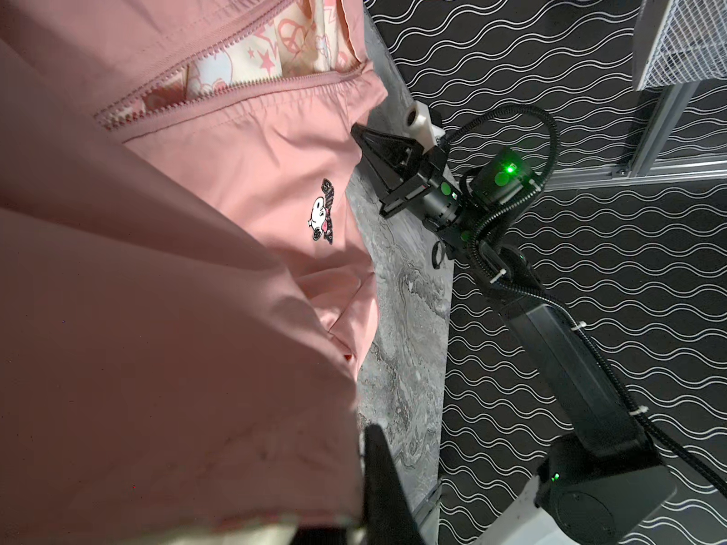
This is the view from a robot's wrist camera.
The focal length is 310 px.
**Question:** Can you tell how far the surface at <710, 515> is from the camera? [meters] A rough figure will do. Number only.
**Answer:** 0.57

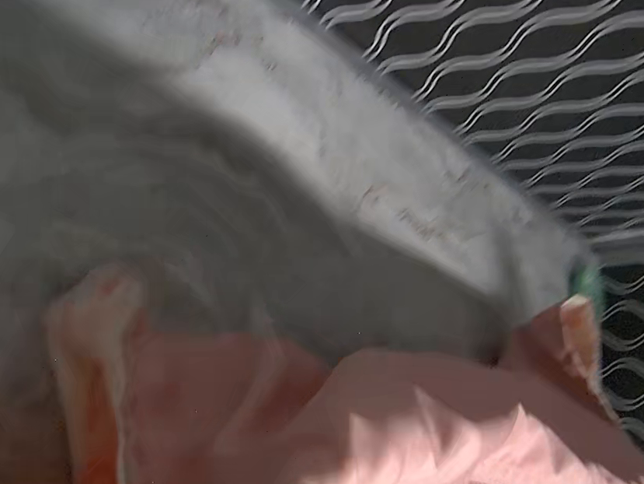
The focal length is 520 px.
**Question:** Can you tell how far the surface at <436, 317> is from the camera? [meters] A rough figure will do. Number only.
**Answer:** 0.51

